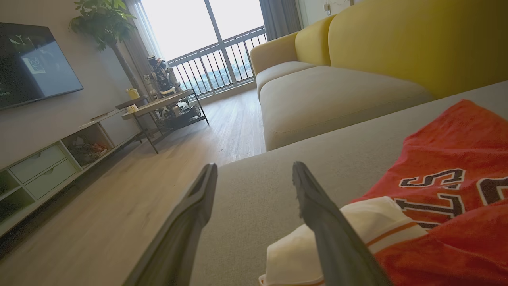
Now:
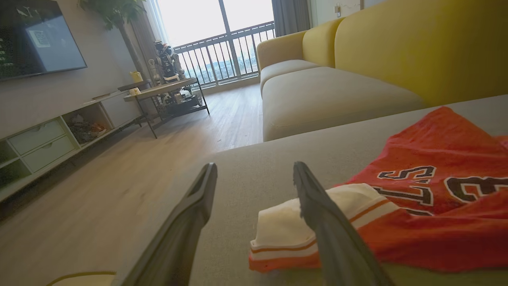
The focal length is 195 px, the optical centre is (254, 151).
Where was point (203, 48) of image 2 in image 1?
[197, 59]
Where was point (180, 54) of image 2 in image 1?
[174, 67]
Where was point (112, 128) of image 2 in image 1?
[113, 147]
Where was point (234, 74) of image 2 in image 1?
[230, 82]
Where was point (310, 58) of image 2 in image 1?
[305, 59]
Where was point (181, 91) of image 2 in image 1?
[178, 104]
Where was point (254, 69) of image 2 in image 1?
[250, 74]
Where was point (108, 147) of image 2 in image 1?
[110, 166]
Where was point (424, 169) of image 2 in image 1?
[452, 173]
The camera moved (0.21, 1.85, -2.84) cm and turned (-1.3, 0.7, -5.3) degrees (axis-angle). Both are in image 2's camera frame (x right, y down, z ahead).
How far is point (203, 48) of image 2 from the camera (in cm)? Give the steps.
Match in image 1: (197, 59)
Lens distortion: small
With the camera's turn undone = (197, 59) rotated by (1.3, -0.7, 5.3) degrees = (203, 48)
Disparity in x = 203 - 203 = 0 px, too small to triangulate
Estimated depth: about 372.9 cm
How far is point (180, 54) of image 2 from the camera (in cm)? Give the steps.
Match in image 1: (174, 67)
Lens distortion: small
With the camera's turn undone = (174, 67) rotated by (1.3, -0.7, 5.3) degrees = (179, 54)
Disparity in x = 179 - 180 = -1 px, too small to triangulate
Estimated depth: about 377.0 cm
